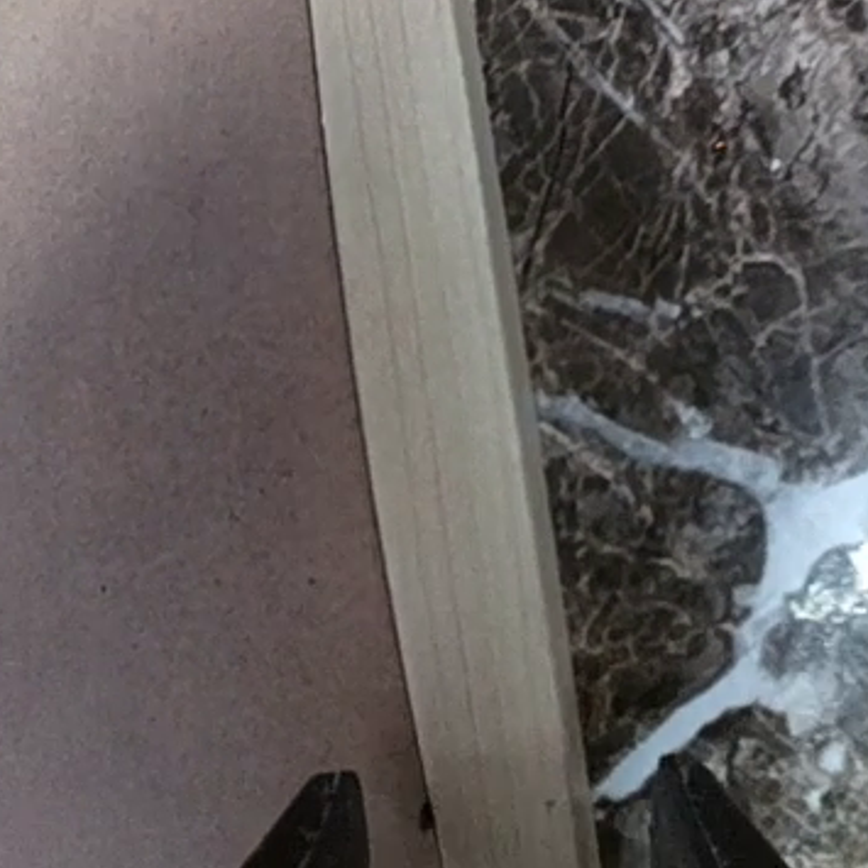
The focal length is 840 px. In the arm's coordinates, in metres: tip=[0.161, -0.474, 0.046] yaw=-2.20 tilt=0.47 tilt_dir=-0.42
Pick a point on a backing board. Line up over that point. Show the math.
Backing board: at (25, 387)
Going straight down, the gripper lands at: (524, 742)
Error right in the picture ≈ -0.075 m
Error up in the picture ≈ 0.053 m
Picture right, in the arm's axes = (cos(yaw), sin(yaw)) = (cos(-2.20), sin(-2.20)) = (-0.589, -0.808)
Picture up, in the arm's axes = (-sin(yaw), cos(yaw)) = (0.808, -0.589)
Move = error right · picture right + error up · picture up = -0.075 · (-0.589, -0.808) + 0.053 · (0.808, -0.589) = (0.087, 0.029) m
Target = tip + move = (0.161, -0.474) + (0.087, 0.029) = (0.248, -0.445) m
Distance to move = √(0.087² + 0.029²) = 0.092 m
Lined up to begin with (within 0.02 m)? 0.092 ≥ 0.02, so no
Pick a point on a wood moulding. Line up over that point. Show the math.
Wood moulding: at (426, 387)
Going straight down, the gripper lands at: (524, 742)
Error right in the picture ≈ -0.013 m
Error up in the picture ≈ 0.052 m
Picture right, in the arm's axes = (cos(yaw), sin(yaw)) = (cos(-2.20), sin(-2.20)) = (-0.589, -0.808)
Picture up, in the arm's axes = (-sin(yaw), cos(yaw)) = (0.808, -0.589)
Move = error right · picture right + error up · picture up = -0.013 · (-0.589, -0.808) + 0.052 · (0.808, -0.589) = (0.050, -0.020) m
Target = tip + move = (0.161, -0.474) + (0.050, -0.020) = (0.211, -0.494) m
Distance to move = √(0.050² + (-0.020)²) = 0.054 m
Lined up to begin with (within 0.02 m)? 0.054 ≥ 0.02, so no
